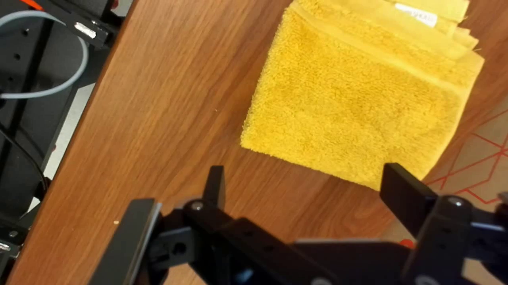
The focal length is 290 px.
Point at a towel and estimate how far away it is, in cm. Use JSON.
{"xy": [356, 94], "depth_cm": 27.4}
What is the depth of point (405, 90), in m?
0.273
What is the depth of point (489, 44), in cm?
27.5
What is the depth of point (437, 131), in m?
0.287
